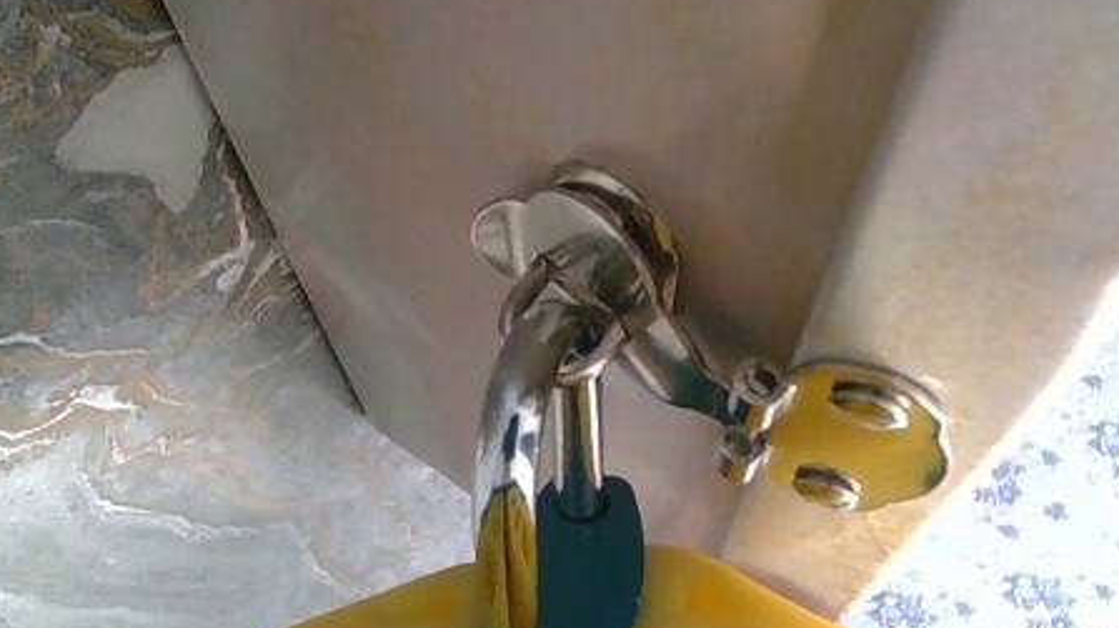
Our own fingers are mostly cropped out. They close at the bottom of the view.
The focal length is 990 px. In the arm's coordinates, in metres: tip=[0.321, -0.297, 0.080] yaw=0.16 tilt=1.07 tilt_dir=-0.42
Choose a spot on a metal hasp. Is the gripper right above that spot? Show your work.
Metal hasp: pixel (844, 434)
Where the gripper would land: (100, 307)
Offset right in the picture ≈ 0.013 m
Offset up in the picture ≈ 0.034 m, after correcting for the viewing angle (in raw pixels, the point is below the landing spot)
Picture right, in the arm's axes = (cos(yaw), sin(yaw)) = (cos(0.16), sin(0.16)) = (0.987, 0.159)
Picture up, in the arm's axes = (-sin(yaw), cos(yaw)) = (-0.159, 0.987)
Move = offset right * picture right + offset up * picture up = 0.013 * (0.987, 0.159) + 0.034 * (-0.159, 0.987) = (0.007, 0.036) m
Target = tip + move = (0.321, -0.297) + (0.007, 0.036) = (0.328, -0.261) m
Distance to move = sqrt(0.007^2 + 0.036^2) = 0.037 m
Lined up (within 0.02 m)? 0.037 >= 0.02, so no
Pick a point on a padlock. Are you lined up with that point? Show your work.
Padlock: pixel (587, 591)
Where the gripper would land: (100, 307)
Offset right in the picture ≈ -0.002 m
Offset up in the picture ≈ 0.021 m, after correcting for the viewing angle (in raw pixels, the point is below the landing spot)
Picture right, in the arm's axes = (cos(yaw), sin(yaw)) = (cos(0.16), sin(0.16)) = (0.987, 0.159)
Picture up, in the arm's axes = (-sin(yaw), cos(yaw)) = (-0.159, 0.987)
Move = offset right * picture right + offset up * picture up = -0.002 * (0.987, 0.159) + 0.021 * (-0.159, 0.987) = (-0.005, 0.020) m
Target = tip + move = (0.321, -0.297) + (-0.005, 0.020) = (0.316, -0.277) m
Distance to move = sqrt((-0.005)^2 + 0.020^2) = 0.021 m
Lined up (within 0.02 m)? 0.021 >= 0.02, so no
